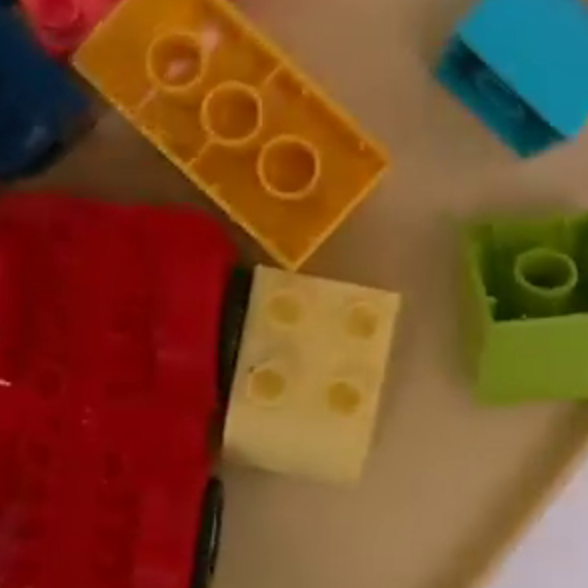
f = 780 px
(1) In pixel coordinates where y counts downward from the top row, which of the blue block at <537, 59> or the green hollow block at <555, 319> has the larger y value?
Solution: the green hollow block
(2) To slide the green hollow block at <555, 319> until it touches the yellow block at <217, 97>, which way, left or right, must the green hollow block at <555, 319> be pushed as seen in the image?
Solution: left
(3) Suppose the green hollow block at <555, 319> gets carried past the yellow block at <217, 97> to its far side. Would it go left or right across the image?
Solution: left
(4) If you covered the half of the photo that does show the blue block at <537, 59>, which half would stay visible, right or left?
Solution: left
